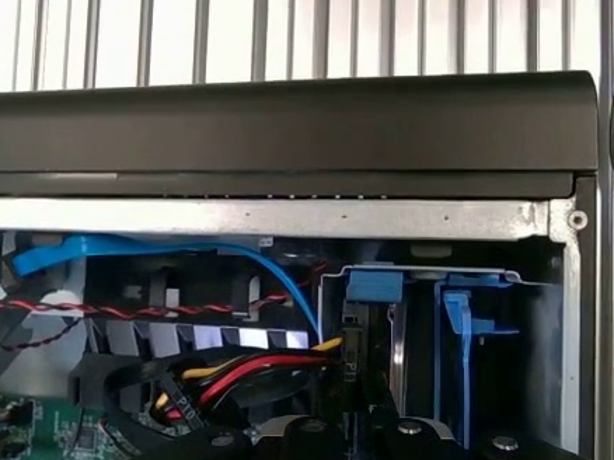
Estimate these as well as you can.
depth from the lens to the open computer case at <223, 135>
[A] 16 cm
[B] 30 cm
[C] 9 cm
A
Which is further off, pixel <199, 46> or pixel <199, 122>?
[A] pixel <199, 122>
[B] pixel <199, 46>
B
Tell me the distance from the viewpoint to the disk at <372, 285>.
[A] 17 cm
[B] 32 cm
A
